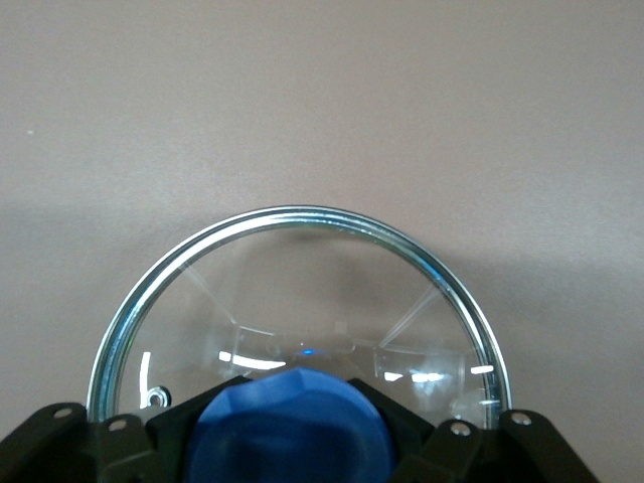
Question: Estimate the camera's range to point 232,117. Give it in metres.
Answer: 0.223 metres.

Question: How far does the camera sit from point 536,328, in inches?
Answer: 9.0 inches.

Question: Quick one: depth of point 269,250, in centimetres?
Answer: 21.9 centimetres.

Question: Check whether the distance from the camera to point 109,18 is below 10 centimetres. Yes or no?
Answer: No.

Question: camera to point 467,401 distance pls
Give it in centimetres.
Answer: 21.7 centimetres.

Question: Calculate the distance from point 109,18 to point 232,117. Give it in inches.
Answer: 3.5 inches.

